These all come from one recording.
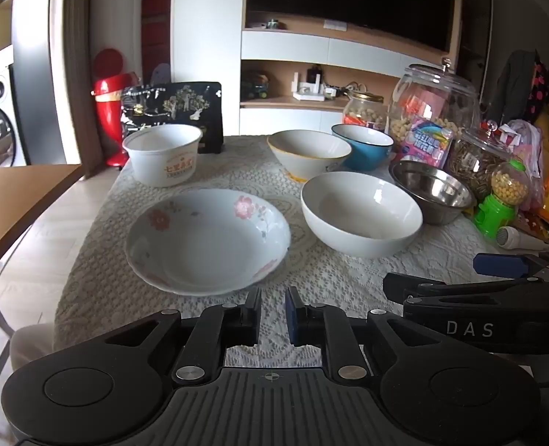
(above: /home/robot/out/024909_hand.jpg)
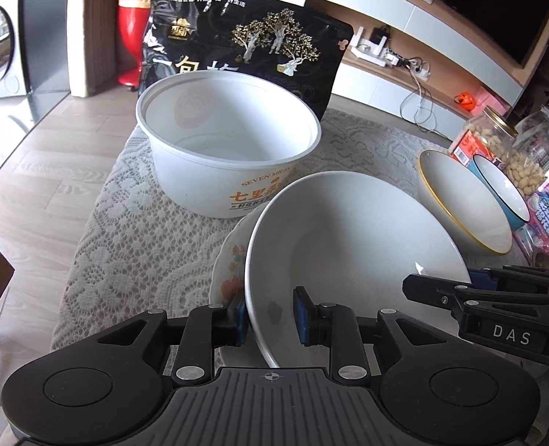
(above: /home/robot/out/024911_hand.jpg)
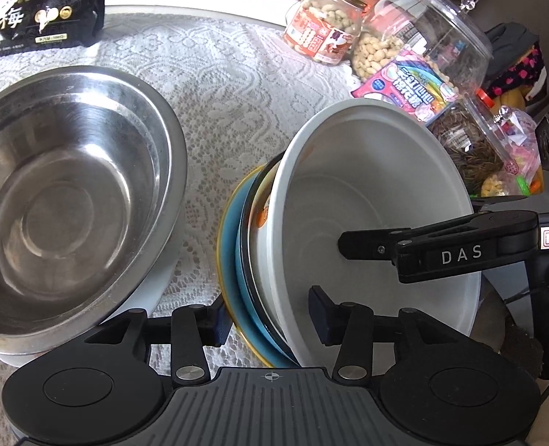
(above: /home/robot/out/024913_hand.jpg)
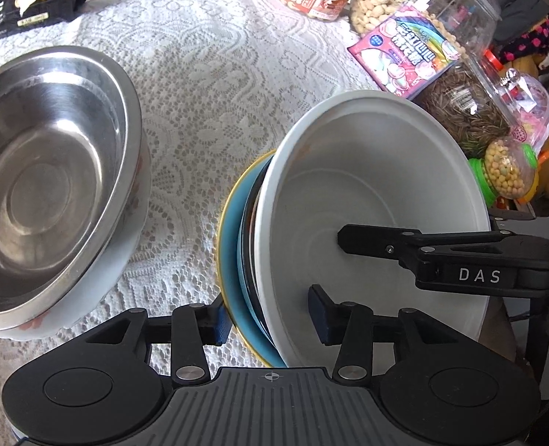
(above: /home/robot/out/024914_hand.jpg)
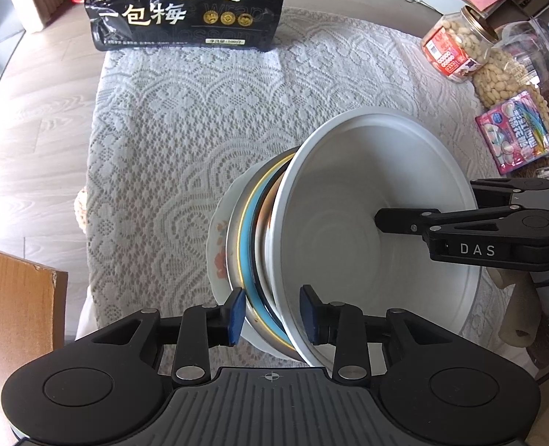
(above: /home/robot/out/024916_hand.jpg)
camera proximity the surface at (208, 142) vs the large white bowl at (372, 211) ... The large white bowl at (372, 211).
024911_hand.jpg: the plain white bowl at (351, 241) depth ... 189 millimetres.
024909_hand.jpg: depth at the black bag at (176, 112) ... 531 millimetres.
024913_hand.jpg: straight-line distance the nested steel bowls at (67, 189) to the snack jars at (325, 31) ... 434 millimetres.
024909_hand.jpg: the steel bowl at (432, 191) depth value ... 472 millimetres.
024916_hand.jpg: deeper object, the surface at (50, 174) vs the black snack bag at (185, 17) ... The surface at (50, 174).
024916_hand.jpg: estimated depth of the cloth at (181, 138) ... 269 millimetres.
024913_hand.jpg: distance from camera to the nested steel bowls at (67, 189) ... 147 millimetres.
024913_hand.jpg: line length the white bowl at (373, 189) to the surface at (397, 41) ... 411 millimetres.
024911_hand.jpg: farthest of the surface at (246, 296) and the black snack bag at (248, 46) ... The black snack bag at (248, 46).
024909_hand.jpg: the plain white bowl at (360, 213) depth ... 402 millimetres.
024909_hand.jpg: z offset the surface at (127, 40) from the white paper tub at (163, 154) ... 810 millimetres.
